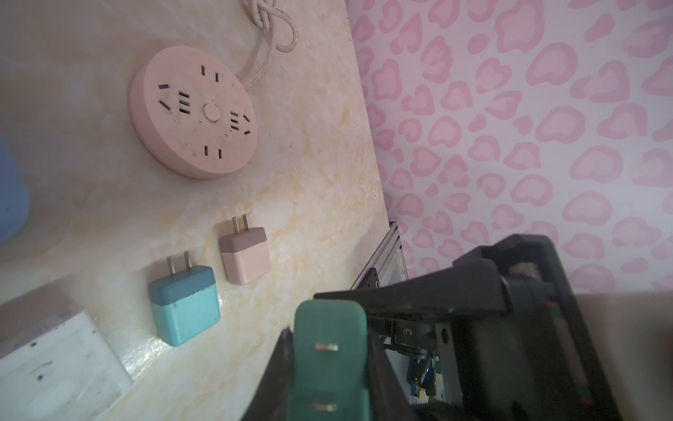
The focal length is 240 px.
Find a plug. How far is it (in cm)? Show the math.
Pixel: (244, 246)
Edge pixels: (222, 254), (267, 243)
Size in pixels = √((267 - 222)² + (254 - 243)²) = 46 px
Physical size ≈ 4.4 cm
Depth = focal length · physical size / size in pixels = 240 · 4.4 / 46 = 23.0 cm
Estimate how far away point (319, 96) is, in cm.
40.8
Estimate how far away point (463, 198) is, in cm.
59.5
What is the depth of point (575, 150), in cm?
46.6
